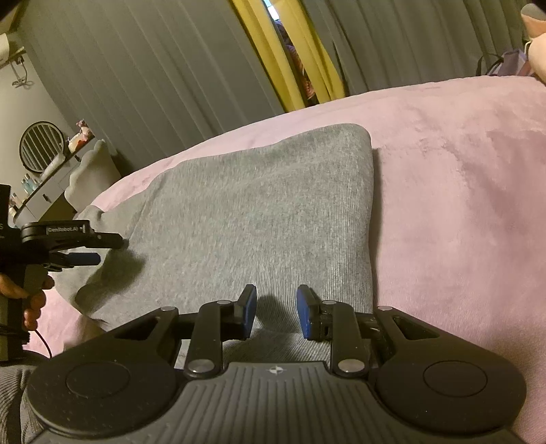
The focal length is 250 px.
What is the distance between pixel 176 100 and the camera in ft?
3.935

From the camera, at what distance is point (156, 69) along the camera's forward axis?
1.058 meters

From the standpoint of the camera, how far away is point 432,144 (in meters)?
0.222

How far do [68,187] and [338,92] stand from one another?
5.438ft

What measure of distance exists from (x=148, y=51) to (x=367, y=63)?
111.0 centimetres

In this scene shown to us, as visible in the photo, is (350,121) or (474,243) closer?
(474,243)

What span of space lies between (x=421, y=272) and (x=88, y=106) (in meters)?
2.064

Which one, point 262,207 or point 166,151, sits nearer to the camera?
point 262,207

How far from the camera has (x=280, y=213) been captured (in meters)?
0.186

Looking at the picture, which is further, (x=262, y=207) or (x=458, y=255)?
(x=262, y=207)

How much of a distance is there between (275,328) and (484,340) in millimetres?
123

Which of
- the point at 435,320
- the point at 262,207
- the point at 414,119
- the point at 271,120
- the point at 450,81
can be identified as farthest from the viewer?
the point at 271,120

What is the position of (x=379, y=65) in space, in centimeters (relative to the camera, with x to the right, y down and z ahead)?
(43.7, -71.7, 85.3)

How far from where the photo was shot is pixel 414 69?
80.9cm

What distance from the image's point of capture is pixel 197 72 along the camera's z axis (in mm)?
1059

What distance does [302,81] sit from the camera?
101.0 cm

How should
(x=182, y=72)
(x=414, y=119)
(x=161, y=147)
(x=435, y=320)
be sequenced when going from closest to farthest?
1. (x=435, y=320)
2. (x=414, y=119)
3. (x=182, y=72)
4. (x=161, y=147)

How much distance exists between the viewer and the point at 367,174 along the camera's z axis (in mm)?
175

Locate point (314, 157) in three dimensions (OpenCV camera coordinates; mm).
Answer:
(32, -64, 212)

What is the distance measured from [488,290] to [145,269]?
11.42 inches

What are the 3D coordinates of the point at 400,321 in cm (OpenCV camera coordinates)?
(4.3, 3.1, 7.8)

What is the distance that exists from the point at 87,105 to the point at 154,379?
2.043 meters

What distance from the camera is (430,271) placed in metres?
0.143
